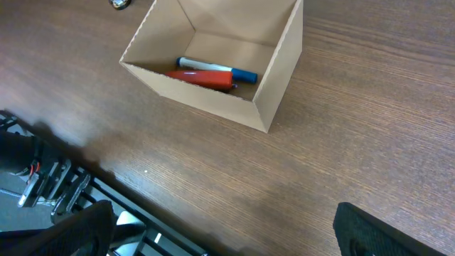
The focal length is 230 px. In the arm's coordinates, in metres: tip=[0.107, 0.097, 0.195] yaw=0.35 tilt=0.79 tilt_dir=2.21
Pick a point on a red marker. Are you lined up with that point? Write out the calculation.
Red marker: at (215, 80)
Where the gripper would land if it went straight down: (272, 206)
Error right in the picture ≈ -0.066 m
Error up in the picture ≈ 0.168 m
Picture right, in the arm's axes = (cos(yaw), sin(yaw)) = (cos(0.35), sin(0.35)) = (0.939, 0.343)
Picture up, in the arm's axes = (-sin(yaw), cos(yaw)) = (-0.343, 0.939)
Move = error right × picture right + error up × picture up = -0.066 × (0.939, 0.343) + 0.168 × (-0.343, 0.939) = (-0.120, 0.135) m
New position = tip + move = (0.107, 0.097) + (-0.120, 0.135) = (-0.013, 0.232) m
Length of the move = √((-0.120)² + 0.135²) = 0.181 m
Lined up (within 0.02 m)? 0.181 ≥ 0.02, so no
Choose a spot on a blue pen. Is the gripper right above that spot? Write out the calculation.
Blue pen: at (244, 75)
Where the gripper would land if it went straight down: (272, 206)
Error right in the picture ≈ -0.029 m
Error up in the picture ≈ 0.181 m
Picture right, in the arm's axes = (cos(yaw), sin(yaw)) = (cos(0.35), sin(0.35)) = (0.939, 0.343)
Picture up, in the arm's axes = (-sin(yaw), cos(yaw)) = (-0.343, 0.939)
Move = error right × picture right + error up × picture up = -0.029 × (0.939, 0.343) + 0.181 × (-0.343, 0.939) = (-0.089, 0.160) m
New position = tip + move = (0.107, 0.097) + (-0.089, 0.160) = (0.018, 0.257) m
Length of the move = √((-0.089)² + 0.160²) = 0.183 m
Lined up (within 0.02 m)? 0.183 ≥ 0.02, so no
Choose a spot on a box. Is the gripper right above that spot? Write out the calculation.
Box: at (239, 34)
Where the gripper would land if it went straight down: (272, 206)
Error right in the picture ≈ -0.035 m
Error up in the picture ≈ 0.257 m
Picture right, in the arm's axes = (cos(yaw), sin(yaw)) = (cos(0.35), sin(0.35)) = (0.939, 0.343)
Picture up, in the arm's axes = (-sin(yaw), cos(yaw)) = (-0.343, 0.939)
Move = error right × picture right + error up × picture up = -0.035 × (0.939, 0.343) + 0.257 × (-0.343, 0.939) = (-0.121, 0.229) m
New position = tip + move = (0.107, 0.097) + (-0.121, 0.229) = (-0.014, 0.326) m
Length of the move = √((-0.121)² + 0.229²) = 0.259 m
Lined up (within 0.02 m)? 0.259 ≥ 0.02, so no
